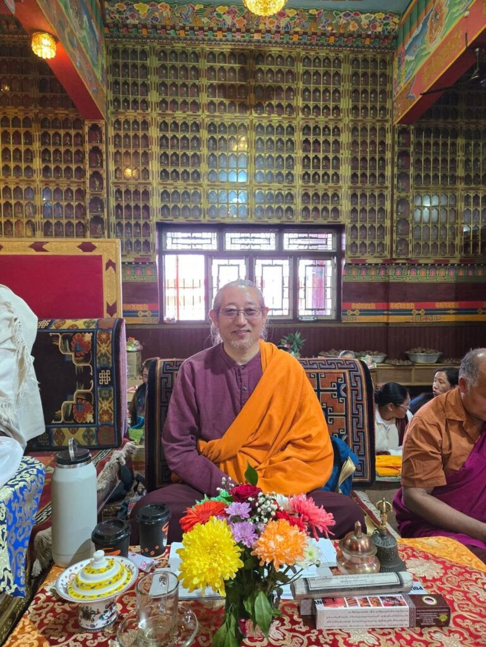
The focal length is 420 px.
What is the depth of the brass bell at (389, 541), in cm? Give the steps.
Edge pixels: (380, 501), (397, 572)
Actual size ≈ 18.0 cm
Size in the image = √((397 - 380)² + (572 - 501)²) = 73 px
Depth = focal length · actual size / size in the image = 420 · 18.0 / 73 = 103.6 cm
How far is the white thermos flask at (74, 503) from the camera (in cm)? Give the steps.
Edge pixels: (71, 439), (71, 564)
Actual size ≈ 35.1 cm
Size in the image = 564 - 439 = 125 px
Depth = focal length · actual size / size in the image = 420 · 35.1 / 125 = 117.9 cm
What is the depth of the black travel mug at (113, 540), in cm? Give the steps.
Edge pixels: (91, 538), (130, 538)
Actual size ≈ 10.1 cm
Size in the image = 130 - 91 = 39 px
Depth = focal length · actual size / size in the image = 420 · 10.1 / 39 = 108.8 cm
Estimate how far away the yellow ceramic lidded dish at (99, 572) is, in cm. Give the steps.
Edge pixels: (69, 580), (131, 580)
Actual size ≈ 13.9 cm
Size in the image = 131 - 69 = 62 px
Depth = focal length · actual size / size in the image = 420 · 13.9 / 62 = 94.2 cm
